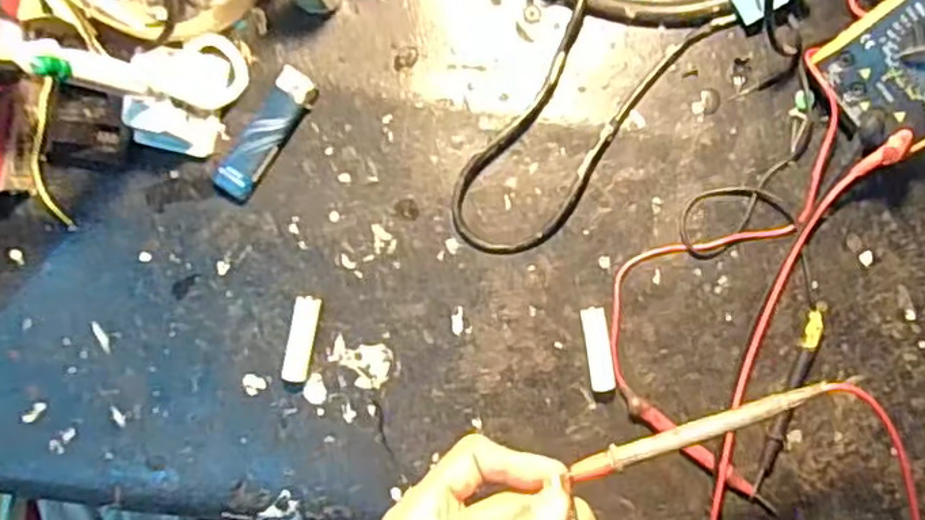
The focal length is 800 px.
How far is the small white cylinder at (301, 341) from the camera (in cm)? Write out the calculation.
Opposite edges: (309, 295), (291, 386)
Physical span ≈ 5.5 cm
Span in the image = √((309 − 291)² + (386 − 295)²) = 93 px
Depth = focal length × physical span / span in the image = 800 × 5.5 / 93 = 47.3 cm
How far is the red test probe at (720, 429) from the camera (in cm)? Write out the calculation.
Opposite edges: (569, 475), (840, 384)
Physical span ≈ 13.9 cm
Span in the image = √((840 − 569)² + (475 − 384)²) = 286 px
Depth = focal length × physical span / span in the image = 800 × 13.9 / 286 = 38.9 cm
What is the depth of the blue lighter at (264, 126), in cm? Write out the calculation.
Opposite edges: (306, 75), (223, 196)
Physical span ≈ 8.7 cm
Span in the image = √((306 − 223)² + (196 − 75)²) = 147 px
Depth = focal length × physical span / span in the image = 800 × 8.7 / 147 = 47.3 cm
